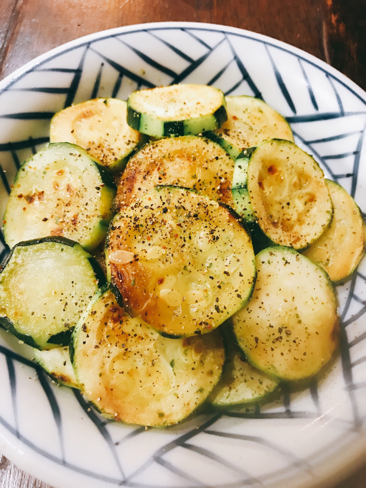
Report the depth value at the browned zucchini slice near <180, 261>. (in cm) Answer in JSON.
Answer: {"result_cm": 13.3}
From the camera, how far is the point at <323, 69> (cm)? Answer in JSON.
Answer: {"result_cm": 17.5}
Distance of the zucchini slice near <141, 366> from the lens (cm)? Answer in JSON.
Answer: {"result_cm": 13.4}
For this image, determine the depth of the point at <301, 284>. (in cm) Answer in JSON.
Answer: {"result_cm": 14.2}
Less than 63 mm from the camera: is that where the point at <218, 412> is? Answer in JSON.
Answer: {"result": false}
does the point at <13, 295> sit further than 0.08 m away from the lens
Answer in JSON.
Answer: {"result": true}
